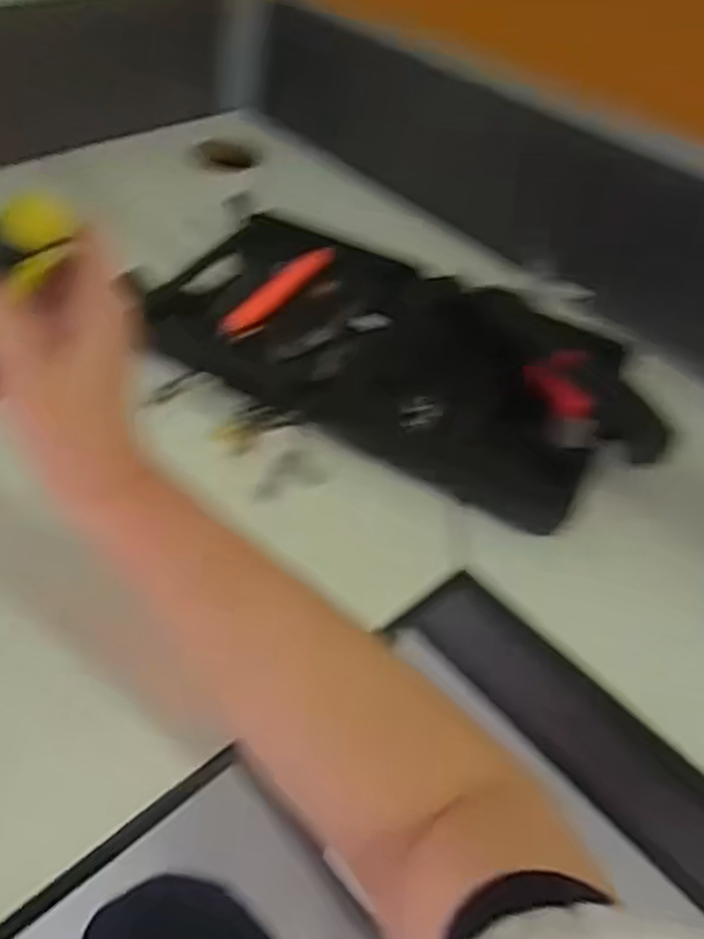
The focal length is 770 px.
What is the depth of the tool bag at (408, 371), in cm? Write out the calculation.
Edges: (167, 279), (657, 463)
True size ≈ 38.6 cm
Apparent size = sqrt((657 - 167)^2 + (463 - 279)^2) = 523 px
Depth = focal length * true size / apparent size = 770 * 38.6 / 523 = 56.8 cm
